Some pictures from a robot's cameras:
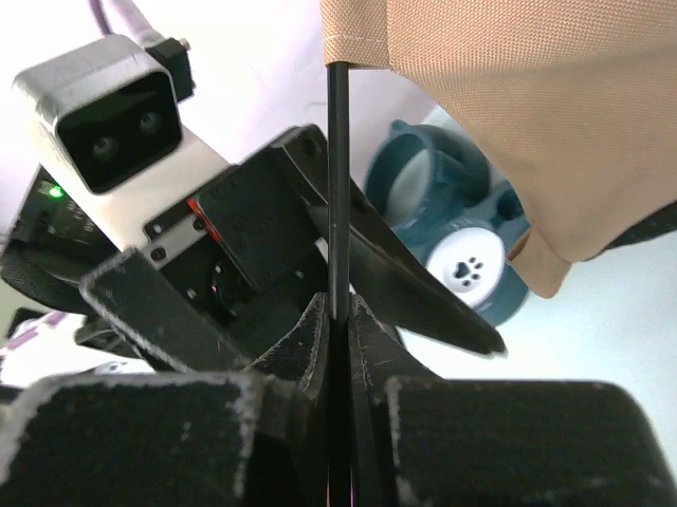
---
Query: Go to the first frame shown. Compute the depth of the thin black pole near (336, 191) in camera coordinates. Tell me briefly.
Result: Somewhere near 0.115 m.
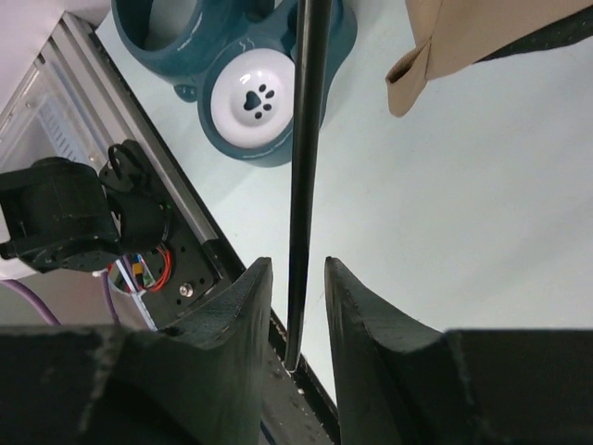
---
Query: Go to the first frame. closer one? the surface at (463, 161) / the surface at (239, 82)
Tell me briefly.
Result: The surface at (463, 161), I think.
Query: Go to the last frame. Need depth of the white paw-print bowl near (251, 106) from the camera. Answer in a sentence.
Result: I'd say 0.334 m.
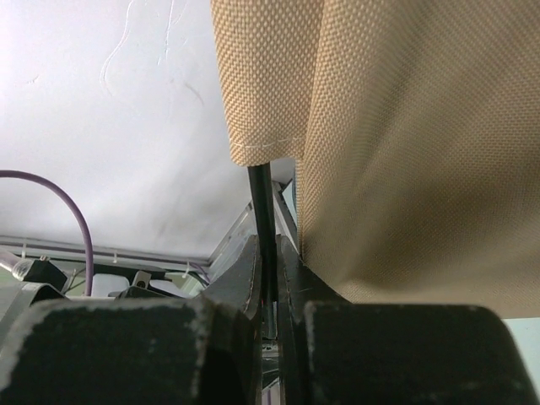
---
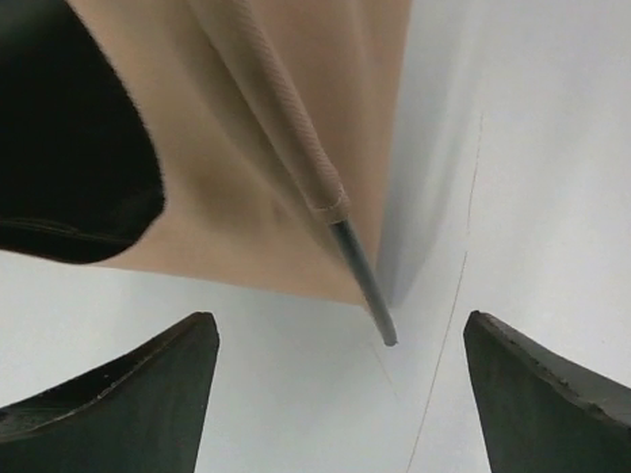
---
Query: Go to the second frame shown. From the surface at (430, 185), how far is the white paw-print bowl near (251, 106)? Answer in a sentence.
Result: I get 0.174 m.
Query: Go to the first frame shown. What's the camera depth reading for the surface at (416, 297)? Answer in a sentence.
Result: It's roughly 0.164 m from the lens.
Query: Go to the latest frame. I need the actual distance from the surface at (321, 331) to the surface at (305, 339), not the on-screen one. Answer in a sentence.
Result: I get 0.009 m.
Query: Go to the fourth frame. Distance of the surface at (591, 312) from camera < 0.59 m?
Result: Yes.
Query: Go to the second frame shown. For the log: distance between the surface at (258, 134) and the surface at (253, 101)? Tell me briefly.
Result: Around 0.037 m, point to point.
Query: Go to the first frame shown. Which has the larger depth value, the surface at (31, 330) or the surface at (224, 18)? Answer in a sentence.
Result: The surface at (224, 18) is the more distant one.
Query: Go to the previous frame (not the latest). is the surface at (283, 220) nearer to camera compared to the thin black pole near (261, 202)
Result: No.
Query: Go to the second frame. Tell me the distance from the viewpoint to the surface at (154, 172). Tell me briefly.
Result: Depth: 0.398 m.
